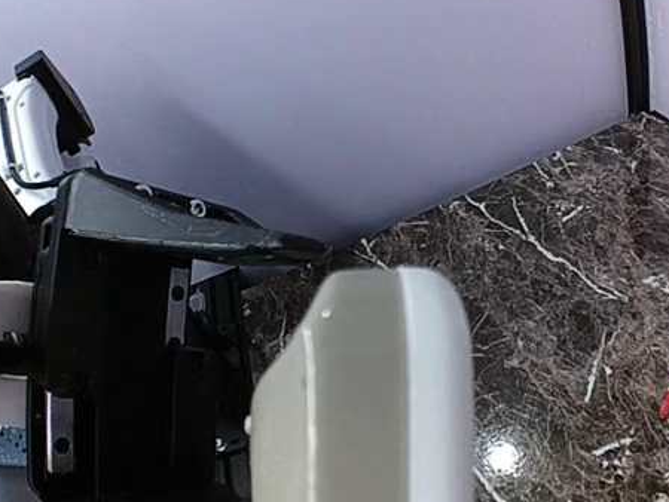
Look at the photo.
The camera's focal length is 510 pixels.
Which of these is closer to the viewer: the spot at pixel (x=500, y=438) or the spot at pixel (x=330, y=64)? The spot at pixel (x=500, y=438)
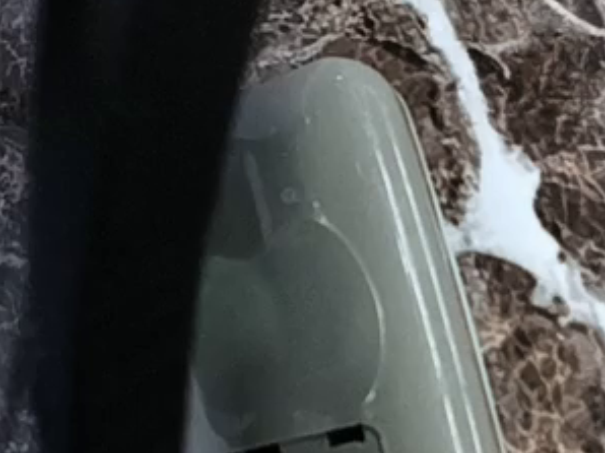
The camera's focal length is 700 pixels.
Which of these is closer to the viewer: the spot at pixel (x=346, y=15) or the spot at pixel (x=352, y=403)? The spot at pixel (x=352, y=403)
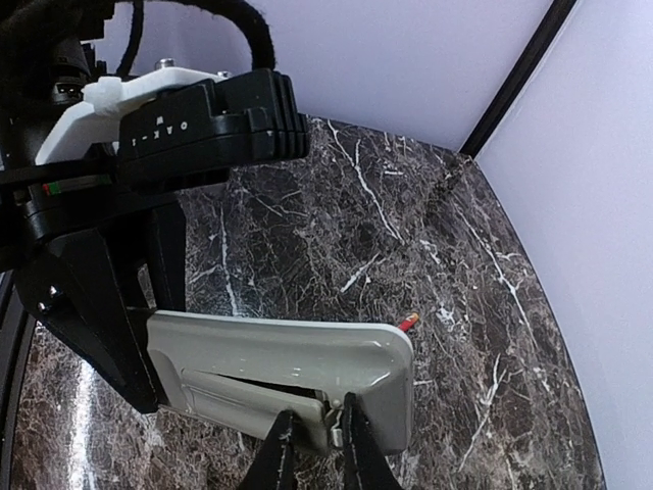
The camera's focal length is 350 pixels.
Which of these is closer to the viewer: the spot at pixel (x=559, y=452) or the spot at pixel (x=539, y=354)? The spot at pixel (x=559, y=452)
